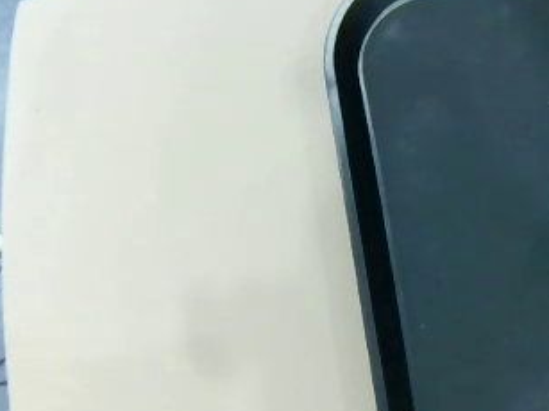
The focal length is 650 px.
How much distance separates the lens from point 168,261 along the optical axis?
0.988ft

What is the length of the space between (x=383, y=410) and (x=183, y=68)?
7.73 inches

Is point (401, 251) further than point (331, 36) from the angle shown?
No

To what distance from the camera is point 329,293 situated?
27.9 cm

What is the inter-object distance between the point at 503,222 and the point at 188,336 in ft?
0.488

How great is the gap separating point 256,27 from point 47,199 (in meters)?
0.139

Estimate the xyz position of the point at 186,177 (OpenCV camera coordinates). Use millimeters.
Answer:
(-42, -14, 311)

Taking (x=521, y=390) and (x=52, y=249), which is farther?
(x=52, y=249)

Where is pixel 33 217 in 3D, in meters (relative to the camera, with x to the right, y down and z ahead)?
(-0.128, 0.004, 0.327)

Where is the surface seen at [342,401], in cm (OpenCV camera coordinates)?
(2.8, 8.3, 26.4)

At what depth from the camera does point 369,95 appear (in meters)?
0.297

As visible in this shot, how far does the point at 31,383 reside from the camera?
0.302m

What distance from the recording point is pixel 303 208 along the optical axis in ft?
0.960

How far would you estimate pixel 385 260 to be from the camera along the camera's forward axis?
0.886ft

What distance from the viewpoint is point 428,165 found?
0.280 meters

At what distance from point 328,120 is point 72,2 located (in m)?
0.179

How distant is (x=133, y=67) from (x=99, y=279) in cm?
11.4

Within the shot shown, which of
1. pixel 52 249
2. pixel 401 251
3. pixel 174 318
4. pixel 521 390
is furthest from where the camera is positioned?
pixel 52 249

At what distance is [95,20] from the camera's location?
1.165ft

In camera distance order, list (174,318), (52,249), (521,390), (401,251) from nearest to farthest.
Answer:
(521,390) < (401,251) < (174,318) < (52,249)

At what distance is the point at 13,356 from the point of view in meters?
0.308

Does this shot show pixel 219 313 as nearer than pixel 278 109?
Yes

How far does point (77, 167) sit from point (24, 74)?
0.078 metres
